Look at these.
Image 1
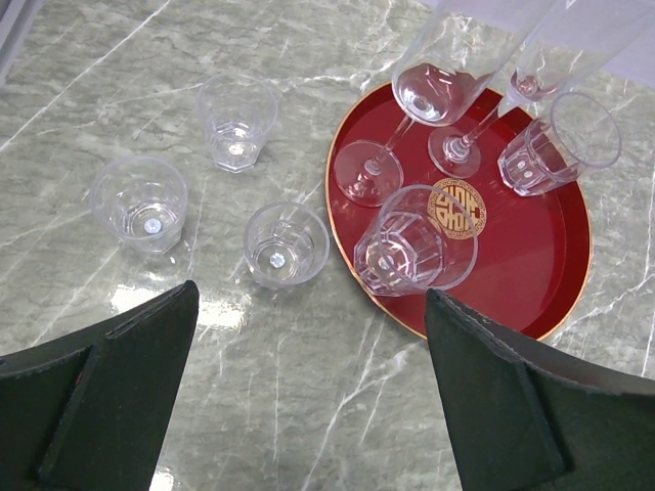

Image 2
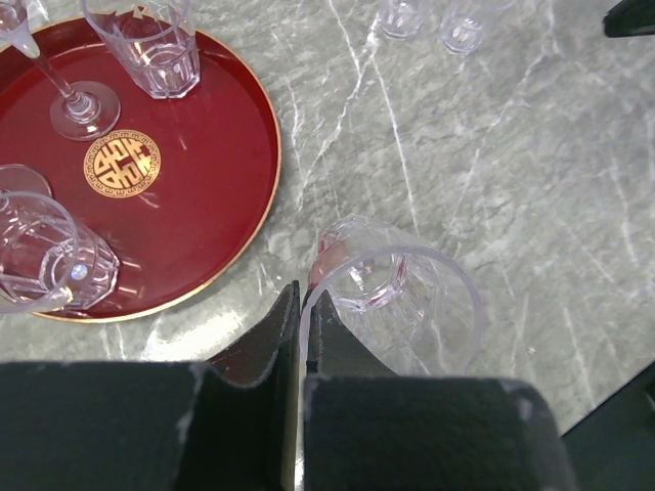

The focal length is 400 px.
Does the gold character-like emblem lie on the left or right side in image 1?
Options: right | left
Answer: right
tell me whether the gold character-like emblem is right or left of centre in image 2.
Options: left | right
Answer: left
